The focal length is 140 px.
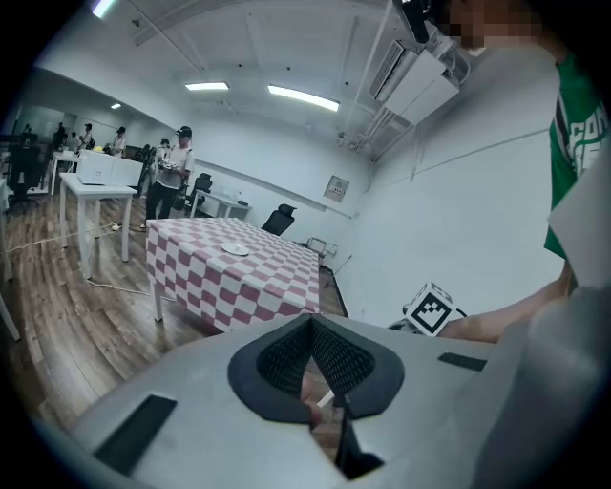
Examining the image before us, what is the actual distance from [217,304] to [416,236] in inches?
63.02

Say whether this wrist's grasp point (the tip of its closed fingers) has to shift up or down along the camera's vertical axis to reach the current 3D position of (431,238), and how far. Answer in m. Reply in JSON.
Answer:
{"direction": "up", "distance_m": 0.103}

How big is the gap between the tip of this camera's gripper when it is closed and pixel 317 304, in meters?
0.514

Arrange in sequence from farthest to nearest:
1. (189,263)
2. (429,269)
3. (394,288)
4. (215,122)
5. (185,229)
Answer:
(215,122) > (394,288) > (429,269) > (185,229) > (189,263)

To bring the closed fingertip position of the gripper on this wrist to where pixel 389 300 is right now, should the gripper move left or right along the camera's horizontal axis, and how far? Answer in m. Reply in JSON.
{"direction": "right", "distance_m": 0.746}

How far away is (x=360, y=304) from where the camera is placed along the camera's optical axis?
1.663 m

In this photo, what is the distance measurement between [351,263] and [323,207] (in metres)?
1.552

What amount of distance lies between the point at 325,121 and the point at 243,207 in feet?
8.621

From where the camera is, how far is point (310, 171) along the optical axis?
317.9 cm

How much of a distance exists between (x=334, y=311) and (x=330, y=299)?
1.101 feet

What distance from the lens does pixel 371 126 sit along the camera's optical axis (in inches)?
81.60

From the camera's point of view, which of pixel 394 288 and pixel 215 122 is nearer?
pixel 394 288

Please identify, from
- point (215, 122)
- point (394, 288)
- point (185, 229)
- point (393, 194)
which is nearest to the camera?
point (185, 229)

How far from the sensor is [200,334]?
0.812m

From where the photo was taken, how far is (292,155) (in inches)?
121.67

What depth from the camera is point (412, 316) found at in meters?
0.197

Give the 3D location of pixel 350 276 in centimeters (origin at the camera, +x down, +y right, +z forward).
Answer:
(53.2, 68.6, 230.1)

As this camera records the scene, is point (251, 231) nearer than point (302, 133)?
Yes

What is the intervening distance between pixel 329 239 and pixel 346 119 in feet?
8.759

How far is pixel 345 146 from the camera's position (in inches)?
120.11

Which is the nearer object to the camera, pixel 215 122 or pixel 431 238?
pixel 431 238

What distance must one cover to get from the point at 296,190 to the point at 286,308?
313.0cm

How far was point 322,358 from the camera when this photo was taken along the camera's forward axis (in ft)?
0.287

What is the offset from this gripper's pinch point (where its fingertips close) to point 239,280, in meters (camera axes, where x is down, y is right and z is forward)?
(0.091, -0.287, 0.425)

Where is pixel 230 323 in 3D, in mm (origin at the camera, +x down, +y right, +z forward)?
(369, -366, 578)

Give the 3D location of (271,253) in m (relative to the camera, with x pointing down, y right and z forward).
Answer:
(0.062, -0.248, 0.938)

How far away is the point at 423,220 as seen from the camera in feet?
3.817
